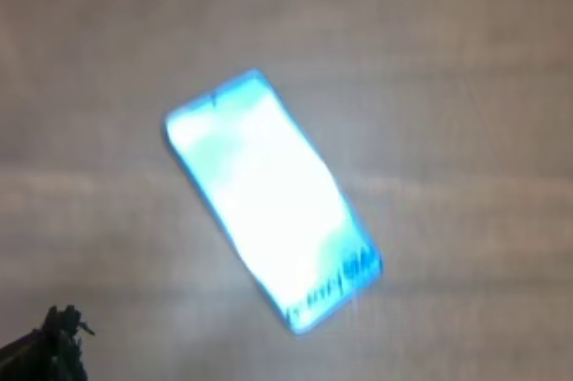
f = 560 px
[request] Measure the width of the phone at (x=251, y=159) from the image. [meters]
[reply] 0.077 m.
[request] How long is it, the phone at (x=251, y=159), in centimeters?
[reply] 16.3 cm.
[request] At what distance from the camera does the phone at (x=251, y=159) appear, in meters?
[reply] 0.364 m.
